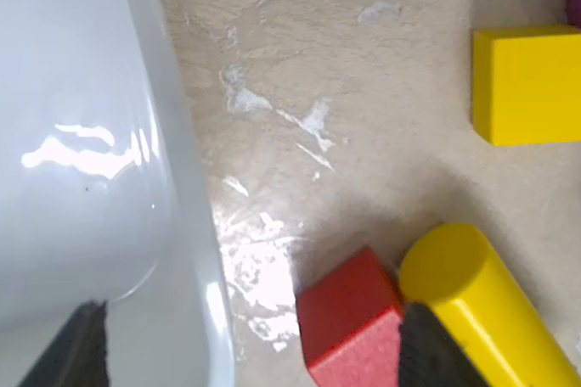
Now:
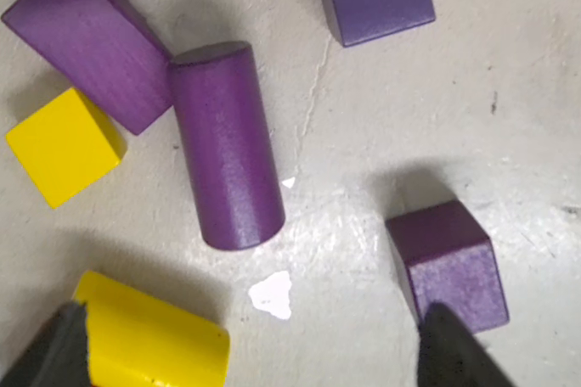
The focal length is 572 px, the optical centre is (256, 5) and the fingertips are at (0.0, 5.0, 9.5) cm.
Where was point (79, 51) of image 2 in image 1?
out of view
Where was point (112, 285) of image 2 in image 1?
[497, 257]
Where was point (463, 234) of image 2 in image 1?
out of view
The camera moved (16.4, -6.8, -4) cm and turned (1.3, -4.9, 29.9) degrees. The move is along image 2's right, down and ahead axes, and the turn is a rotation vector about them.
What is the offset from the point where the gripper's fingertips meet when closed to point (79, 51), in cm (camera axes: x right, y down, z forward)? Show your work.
Same point in image 1: out of view, so can't triangulate
Depth by eye ≈ 19.0 cm
Right of the camera = (x - centre x) · depth / focal length = (79 - 256) · 19.0 / 572 = -5.9 cm
Down from the camera = (y - centre y) · depth / focal length = (51 - 5) · 19.0 / 572 = 1.5 cm
From the fingertips = (right, down, depth) - fingertips = (-5.9, 1.5, 19.0) - (0.0, 5.0, 9.5) = (-5.9, -3.5, 9.5) cm
Would closing now pinch that exact spot? no
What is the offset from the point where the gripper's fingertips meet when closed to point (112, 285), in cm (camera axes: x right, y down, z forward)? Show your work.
Same point in image 1: (497, 257)
Lens distortion: small
With the camera's turn undone = (497, 257) rotated by (-1.3, 4.9, -29.9) degrees = (662, 109)
Disparity in x = 662 - 112 = 550 px
Pixels from centre = 662 - 256 = 406 px
Depth = (focal length · move right - pixels from centre · move ahead) / disparity = (572 · 16.4 - 406 · (-4)) / 550 = (9380.8 - (-1624)) / 550 = 11004.8 / 550 = 20.0 cm
Right of the camera ≈ -5.0 cm
Down from the camera ≈ 9.2 cm
From the fingertips = (right, down, depth) - fingertips = (-5.0, 9.2, 20.0) - (0.0, 5.0, 9.5) = (-5.0, 4.2, 10.5) cm
Would closing now pinch that exact spot? no
